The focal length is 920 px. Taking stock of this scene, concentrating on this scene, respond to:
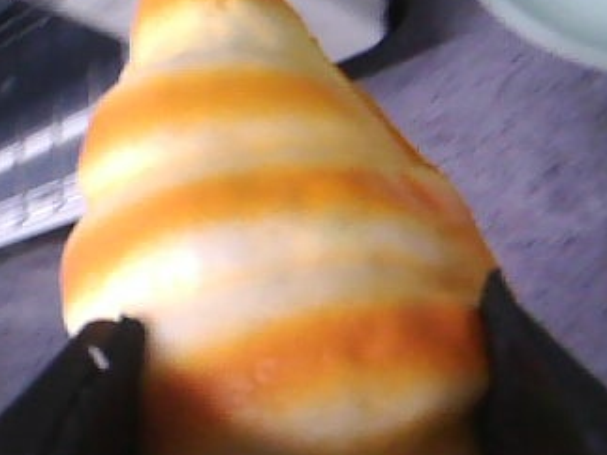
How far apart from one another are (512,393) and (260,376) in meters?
0.027

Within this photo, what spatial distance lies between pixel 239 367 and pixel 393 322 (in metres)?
0.017

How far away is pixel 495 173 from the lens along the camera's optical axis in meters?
0.306

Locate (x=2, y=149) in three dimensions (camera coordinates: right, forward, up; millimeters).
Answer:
(-147, 450, 38)

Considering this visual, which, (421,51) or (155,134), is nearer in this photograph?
(155,134)

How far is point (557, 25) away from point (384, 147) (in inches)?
7.06

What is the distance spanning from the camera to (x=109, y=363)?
10.1 centimetres

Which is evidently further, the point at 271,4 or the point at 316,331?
the point at 271,4

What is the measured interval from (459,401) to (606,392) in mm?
15

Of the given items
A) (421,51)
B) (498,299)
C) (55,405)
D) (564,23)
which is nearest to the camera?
(55,405)

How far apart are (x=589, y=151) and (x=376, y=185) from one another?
0.195 m

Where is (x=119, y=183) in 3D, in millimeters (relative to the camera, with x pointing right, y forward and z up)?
(-22, 112, 5)

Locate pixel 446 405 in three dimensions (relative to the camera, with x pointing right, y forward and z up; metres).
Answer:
(0.015, 0.100, -0.018)

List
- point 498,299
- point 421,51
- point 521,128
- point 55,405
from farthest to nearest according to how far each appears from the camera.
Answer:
1. point 421,51
2. point 521,128
3. point 498,299
4. point 55,405

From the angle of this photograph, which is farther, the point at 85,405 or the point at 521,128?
the point at 521,128

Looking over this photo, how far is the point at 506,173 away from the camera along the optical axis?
30.4cm

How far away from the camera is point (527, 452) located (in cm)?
9.7

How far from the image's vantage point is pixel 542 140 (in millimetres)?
298

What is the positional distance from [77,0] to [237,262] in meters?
0.197

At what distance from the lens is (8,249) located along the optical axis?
48.8cm

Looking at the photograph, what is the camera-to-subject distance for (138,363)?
10.9 cm

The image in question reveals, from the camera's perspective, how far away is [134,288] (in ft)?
0.342

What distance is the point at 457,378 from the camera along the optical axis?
10.1cm
